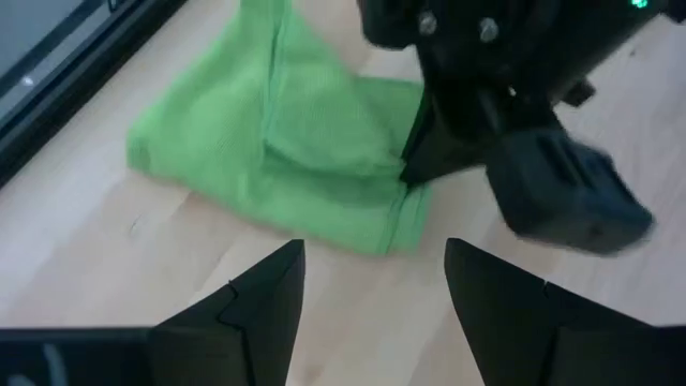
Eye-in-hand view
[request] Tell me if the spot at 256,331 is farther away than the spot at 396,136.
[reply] No.
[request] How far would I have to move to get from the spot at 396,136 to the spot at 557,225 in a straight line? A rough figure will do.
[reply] I get 0.16 meters.
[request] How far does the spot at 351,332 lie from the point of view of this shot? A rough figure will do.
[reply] 0.22 meters from the camera.
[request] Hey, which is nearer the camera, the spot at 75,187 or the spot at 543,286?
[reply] Closer: the spot at 543,286
